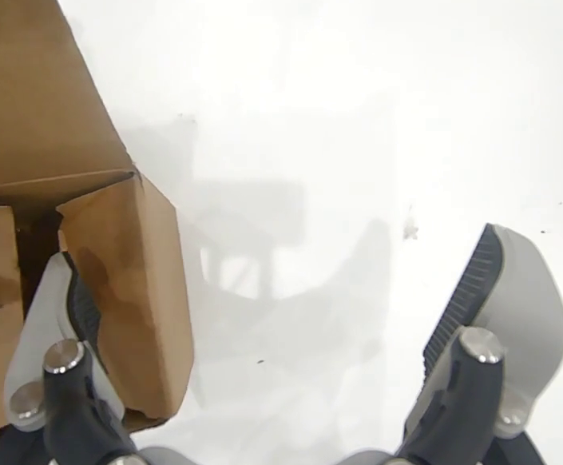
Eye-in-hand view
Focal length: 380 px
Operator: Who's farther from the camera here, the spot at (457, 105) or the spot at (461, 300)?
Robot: the spot at (457, 105)
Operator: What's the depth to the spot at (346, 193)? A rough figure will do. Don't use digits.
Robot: twenty-one centimetres
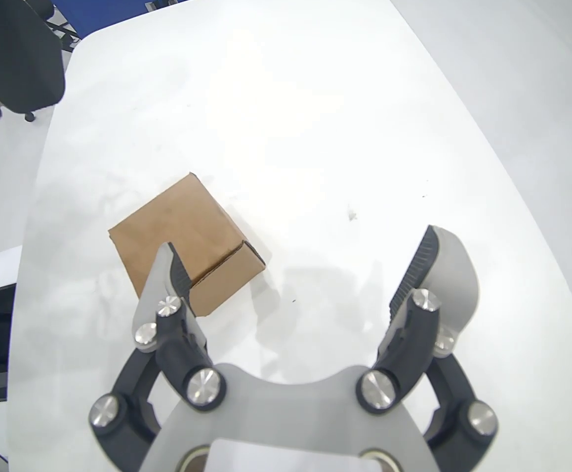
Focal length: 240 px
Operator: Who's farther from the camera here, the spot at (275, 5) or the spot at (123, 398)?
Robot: the spot at (275, 5)
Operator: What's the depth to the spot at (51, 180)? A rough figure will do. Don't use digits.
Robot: thirty centimetres
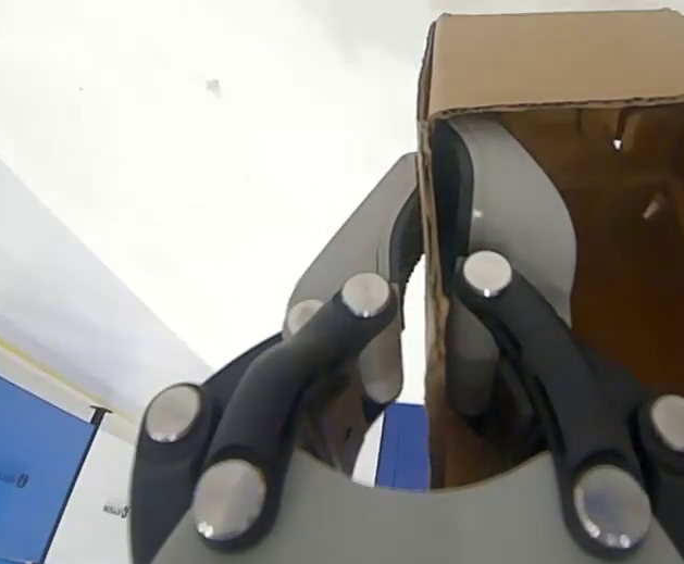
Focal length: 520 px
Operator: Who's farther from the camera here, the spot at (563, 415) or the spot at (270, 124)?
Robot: the spot at (270, 124)
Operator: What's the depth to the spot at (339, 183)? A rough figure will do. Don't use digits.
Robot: thirty-two centimetres
